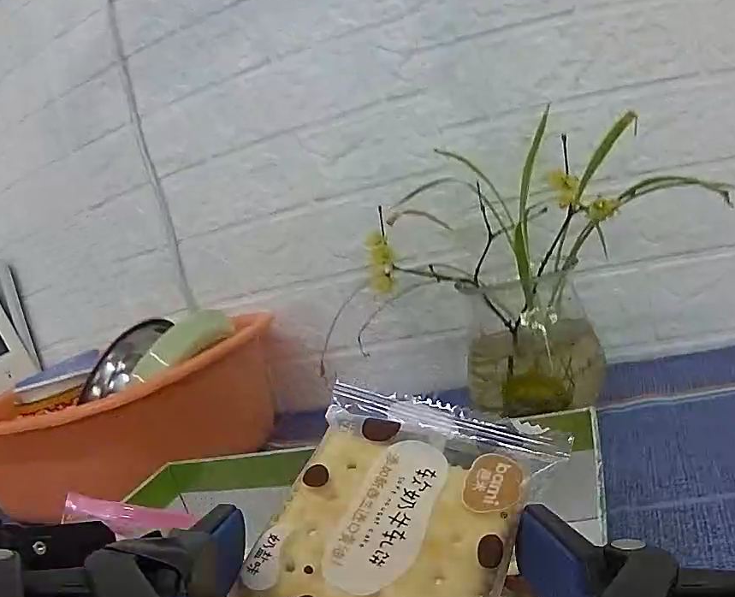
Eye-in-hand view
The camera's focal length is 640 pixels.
the spot at <425, 251> distance to camera: 0.555 m
the spot at <411, 177> camera range: 0.582 m
front-most of the spot at <429, 434>, the spot at <262, 584>: The spot at <262, 584>
camera range to the spot at <485, 477>: 0.134 m
further back: the spot at <45, 385> or the spot at <372, 541>: The spot at <45, 385>
d(the spot at <425, 251>, the spot at <411, 177>): 0.077 m
